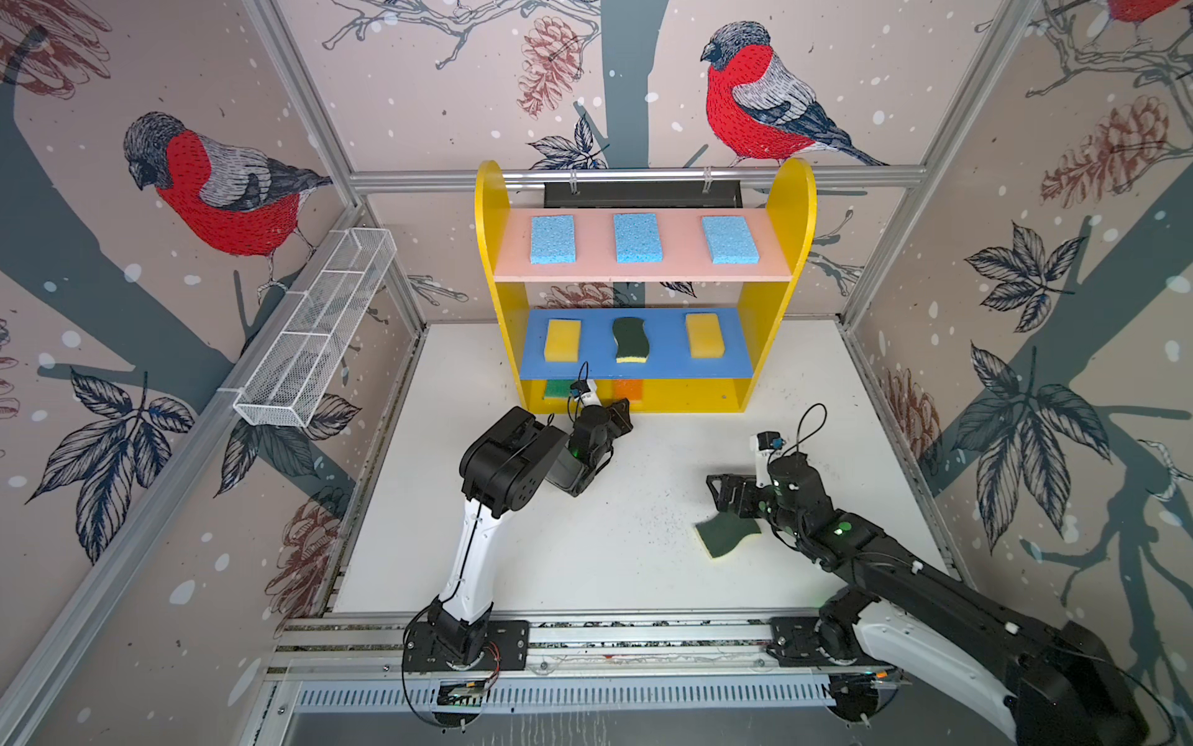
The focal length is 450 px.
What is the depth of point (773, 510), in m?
0.71
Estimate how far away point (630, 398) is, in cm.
104.5
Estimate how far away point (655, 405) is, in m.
1.04
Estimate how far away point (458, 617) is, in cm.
63.5
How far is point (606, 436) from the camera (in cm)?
85.9
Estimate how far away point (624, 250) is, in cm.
75.5
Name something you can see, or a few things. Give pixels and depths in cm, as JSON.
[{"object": "yellow sponge on scourers", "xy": [706, 337], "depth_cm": 97.7}, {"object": "white wire mesh basket", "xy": [345, 276], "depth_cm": 89.0}]
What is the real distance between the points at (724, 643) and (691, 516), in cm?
21.6
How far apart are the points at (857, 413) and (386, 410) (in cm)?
113.1
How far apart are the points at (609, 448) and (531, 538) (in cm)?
22.6
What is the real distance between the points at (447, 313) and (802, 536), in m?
1.03
